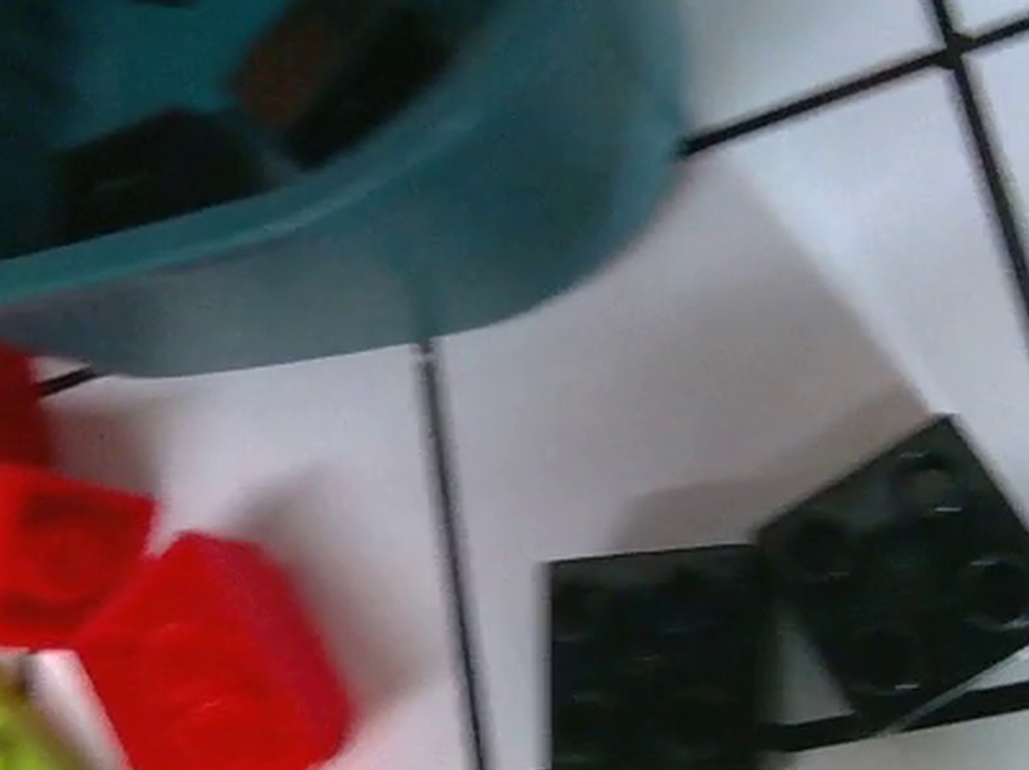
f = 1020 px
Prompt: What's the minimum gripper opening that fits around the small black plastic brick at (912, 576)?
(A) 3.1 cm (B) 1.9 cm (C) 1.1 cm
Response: A

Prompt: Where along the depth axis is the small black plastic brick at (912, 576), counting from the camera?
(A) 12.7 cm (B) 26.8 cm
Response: A

